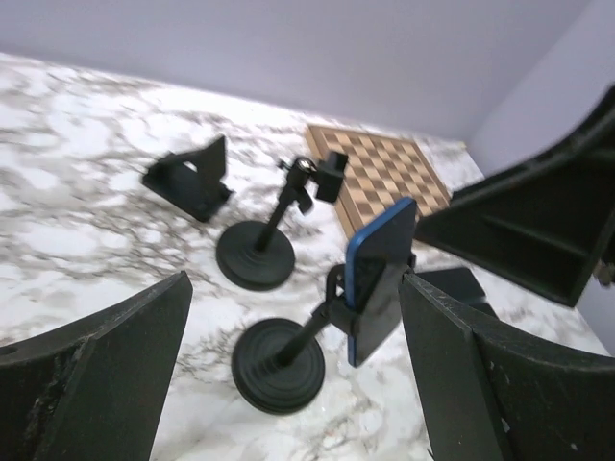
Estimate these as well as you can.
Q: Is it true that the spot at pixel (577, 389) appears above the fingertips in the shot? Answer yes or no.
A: no
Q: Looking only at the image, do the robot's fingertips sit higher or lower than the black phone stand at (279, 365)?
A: higher
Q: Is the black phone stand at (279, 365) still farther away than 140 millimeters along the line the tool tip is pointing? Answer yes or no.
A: no
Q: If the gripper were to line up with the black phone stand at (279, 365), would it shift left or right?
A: left
